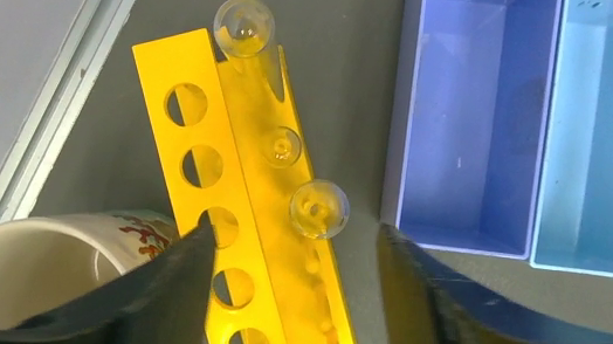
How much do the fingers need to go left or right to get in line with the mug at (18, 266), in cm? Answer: 13.7 centimetres to the left
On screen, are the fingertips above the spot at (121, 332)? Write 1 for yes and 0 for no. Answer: 1
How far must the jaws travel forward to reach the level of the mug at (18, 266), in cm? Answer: roughly 2.9 centimetres
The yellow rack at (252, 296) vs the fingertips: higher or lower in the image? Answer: lower
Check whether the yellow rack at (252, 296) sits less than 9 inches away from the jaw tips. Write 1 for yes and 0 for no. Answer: 1
